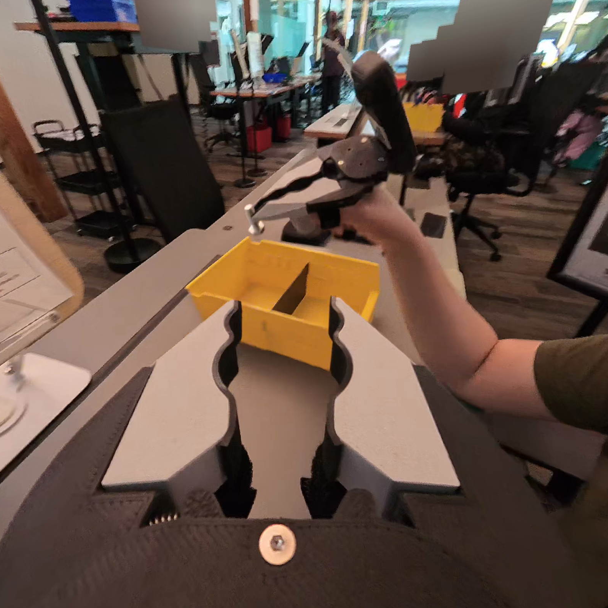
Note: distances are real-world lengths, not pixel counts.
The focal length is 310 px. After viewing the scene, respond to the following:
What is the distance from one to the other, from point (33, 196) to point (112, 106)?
955mm

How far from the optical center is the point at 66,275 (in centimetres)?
41.2

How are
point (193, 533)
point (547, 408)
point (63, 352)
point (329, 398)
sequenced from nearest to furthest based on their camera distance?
1. point (193, 533)
2. point (547, 408)
3. point (329, 398)
4. point (63, 352)

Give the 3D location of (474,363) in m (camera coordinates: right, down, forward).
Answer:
(0.231, 0.084, 0.433)

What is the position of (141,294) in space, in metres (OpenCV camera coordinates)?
(-0.356, -0.019, 0.658)

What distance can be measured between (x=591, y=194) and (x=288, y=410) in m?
0.728

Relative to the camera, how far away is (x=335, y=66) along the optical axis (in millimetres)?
5311

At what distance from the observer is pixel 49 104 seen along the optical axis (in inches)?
163.17

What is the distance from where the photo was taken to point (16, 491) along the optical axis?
1.090ft

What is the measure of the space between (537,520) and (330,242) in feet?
3.037

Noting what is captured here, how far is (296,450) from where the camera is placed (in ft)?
1.296

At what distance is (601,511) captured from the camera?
1.037 ft

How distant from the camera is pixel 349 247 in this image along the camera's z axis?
0.941 meters

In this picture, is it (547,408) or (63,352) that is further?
(63,352)

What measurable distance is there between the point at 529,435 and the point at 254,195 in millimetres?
1149

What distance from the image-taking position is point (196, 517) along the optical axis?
0.052 meters

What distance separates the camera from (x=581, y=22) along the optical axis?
4864 mm

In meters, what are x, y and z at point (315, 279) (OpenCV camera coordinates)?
(0.021, -0.047, 0.651)

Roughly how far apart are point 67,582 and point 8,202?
487mm

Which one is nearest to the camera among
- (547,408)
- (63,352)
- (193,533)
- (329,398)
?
(193,533)

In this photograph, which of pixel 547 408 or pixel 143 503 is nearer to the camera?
pixel 143 503

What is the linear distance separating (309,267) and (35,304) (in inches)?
17.59
